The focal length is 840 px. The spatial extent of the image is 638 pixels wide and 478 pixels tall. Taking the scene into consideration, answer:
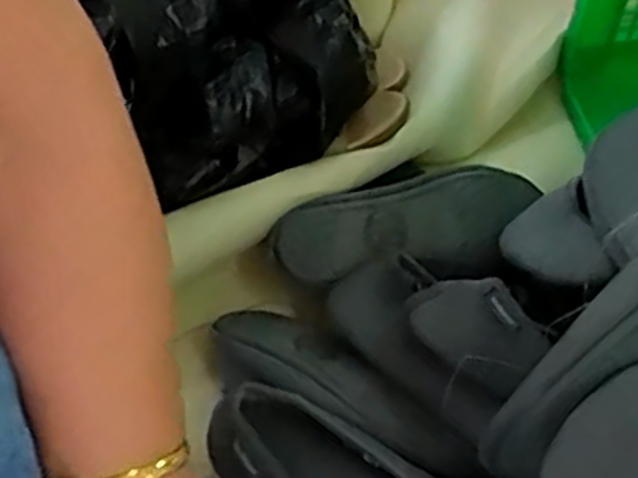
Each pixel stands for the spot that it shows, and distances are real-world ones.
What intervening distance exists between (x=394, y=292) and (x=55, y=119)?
1.125ft

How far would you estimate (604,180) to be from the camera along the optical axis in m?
0.711

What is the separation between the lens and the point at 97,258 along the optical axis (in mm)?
341

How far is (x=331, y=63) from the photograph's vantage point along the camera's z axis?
63.7 centimetres

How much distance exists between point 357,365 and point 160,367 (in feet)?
0.890

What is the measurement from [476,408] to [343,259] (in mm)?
159

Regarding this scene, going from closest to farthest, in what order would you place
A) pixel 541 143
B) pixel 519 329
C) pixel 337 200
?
pixel 519 329, pixel 337 200, pixel 541 143

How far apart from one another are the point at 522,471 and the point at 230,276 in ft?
1.027

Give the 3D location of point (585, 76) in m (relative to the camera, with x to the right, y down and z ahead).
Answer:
(0.257, -0.157, 0.785)

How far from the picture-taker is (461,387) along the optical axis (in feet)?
1.833

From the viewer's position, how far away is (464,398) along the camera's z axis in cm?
56.0

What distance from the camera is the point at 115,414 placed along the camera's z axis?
0.356m

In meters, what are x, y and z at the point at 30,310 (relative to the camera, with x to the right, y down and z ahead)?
(-0.112, 0.028, 0.343)

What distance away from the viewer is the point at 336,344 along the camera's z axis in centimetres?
62.7

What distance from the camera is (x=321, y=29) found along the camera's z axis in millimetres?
635

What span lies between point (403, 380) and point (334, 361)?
54 mm

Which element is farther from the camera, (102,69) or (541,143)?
(541,143)

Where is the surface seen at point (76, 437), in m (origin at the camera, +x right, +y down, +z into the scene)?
(-0.098, 0.081, 0.355)

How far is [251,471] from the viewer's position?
1.706ft

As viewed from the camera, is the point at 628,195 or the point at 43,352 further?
the point at 628,195

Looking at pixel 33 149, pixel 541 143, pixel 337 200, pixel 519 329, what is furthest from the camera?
pixel 541 143

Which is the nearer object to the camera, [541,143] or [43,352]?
[43,352]

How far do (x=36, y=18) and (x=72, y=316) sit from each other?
0.115 m
